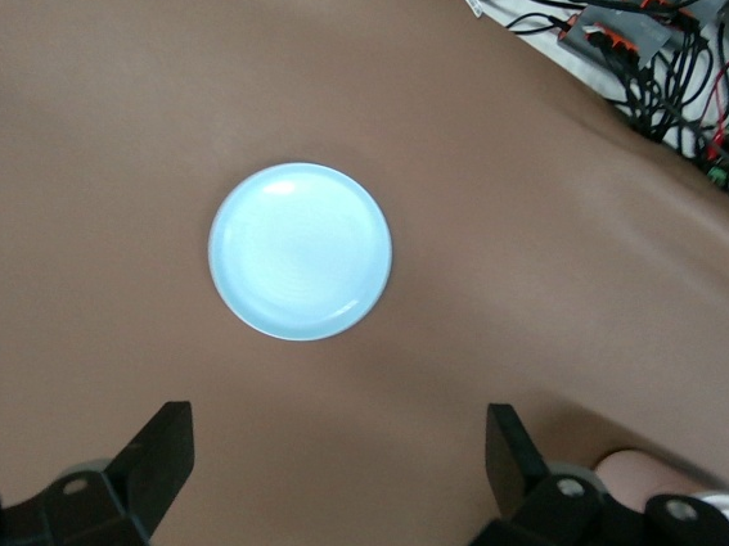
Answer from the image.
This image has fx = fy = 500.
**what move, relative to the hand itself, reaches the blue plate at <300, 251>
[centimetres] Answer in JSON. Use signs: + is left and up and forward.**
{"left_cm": 6.5, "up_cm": 2.2, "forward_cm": 36.9}

